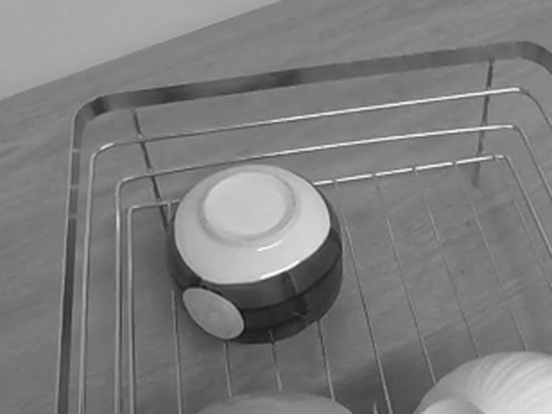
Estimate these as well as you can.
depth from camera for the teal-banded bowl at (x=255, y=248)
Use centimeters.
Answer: approx. 39.8 cm
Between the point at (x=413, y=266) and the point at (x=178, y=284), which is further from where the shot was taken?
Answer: the point at (x=413, y=266)
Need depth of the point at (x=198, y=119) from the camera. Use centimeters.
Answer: approx. 59.7 cm
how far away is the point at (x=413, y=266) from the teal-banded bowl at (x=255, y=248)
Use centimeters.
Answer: approx. 13.9 cm
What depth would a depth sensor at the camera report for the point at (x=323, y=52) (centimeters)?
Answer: approx. 64.0 cm
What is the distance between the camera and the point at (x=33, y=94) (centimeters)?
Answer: approx. 63.3 cm
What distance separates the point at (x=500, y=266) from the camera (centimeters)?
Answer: approx. 48.0 cm
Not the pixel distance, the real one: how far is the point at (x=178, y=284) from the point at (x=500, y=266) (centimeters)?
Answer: approx. 22.3 cm
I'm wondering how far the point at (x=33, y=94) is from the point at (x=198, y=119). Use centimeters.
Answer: approx. 15.4 cm
